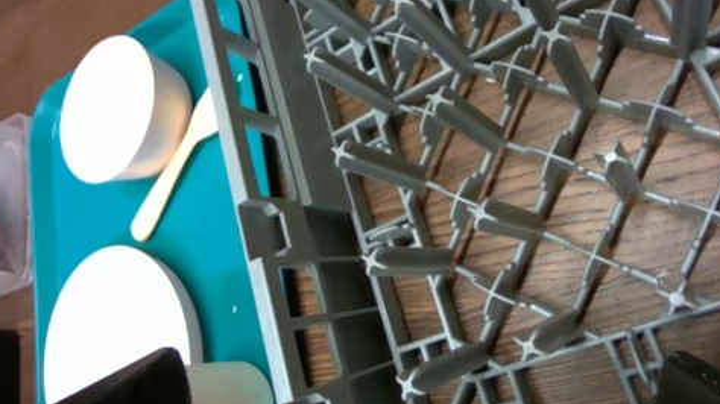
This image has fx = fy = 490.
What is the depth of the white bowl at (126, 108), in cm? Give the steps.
Physical span ≈ 11.6 cm
Edge pixels: (79, 178), (158, 60)
Apparent span = √((158 - 79)² + (178 - 60)²) = 142 px
Depth = focal length · physical span / apparent span = 490 · 11.6 / 142 = 40.0 cm
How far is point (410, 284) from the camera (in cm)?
30.3
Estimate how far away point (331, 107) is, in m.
0.335
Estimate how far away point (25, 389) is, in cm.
47.9
